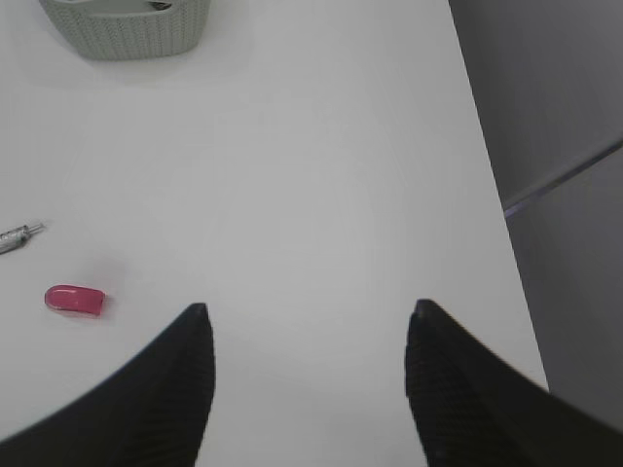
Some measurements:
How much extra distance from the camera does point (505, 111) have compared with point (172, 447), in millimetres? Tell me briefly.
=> Something like 631 mm.
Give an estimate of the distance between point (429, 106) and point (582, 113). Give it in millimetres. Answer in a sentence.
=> They're about 208 mm apart.
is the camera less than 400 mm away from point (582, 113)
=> No.
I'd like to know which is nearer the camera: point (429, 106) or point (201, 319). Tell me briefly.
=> Looks like point (201, 319).
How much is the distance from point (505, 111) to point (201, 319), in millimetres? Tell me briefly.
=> 709 mm
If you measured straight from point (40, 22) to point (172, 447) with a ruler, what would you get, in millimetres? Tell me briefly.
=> roughly 510 mm
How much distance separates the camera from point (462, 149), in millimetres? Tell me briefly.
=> 512 mm or so.
